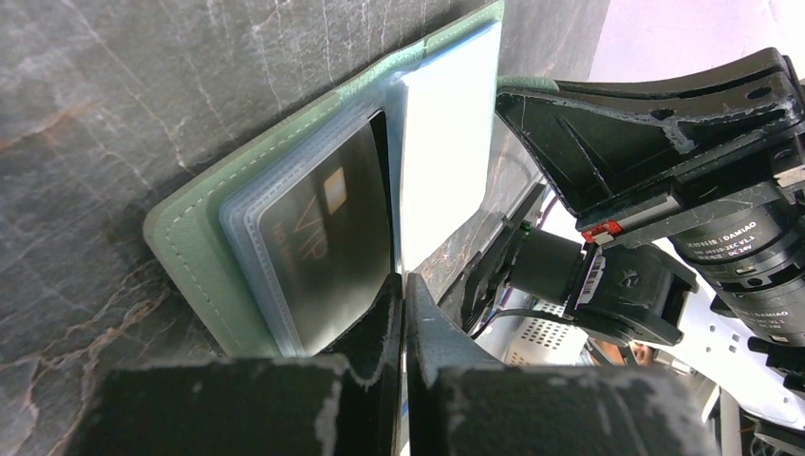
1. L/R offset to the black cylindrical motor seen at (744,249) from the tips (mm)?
Right 162 mm
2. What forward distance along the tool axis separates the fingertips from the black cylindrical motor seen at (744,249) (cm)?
Approx. 3.4 cm
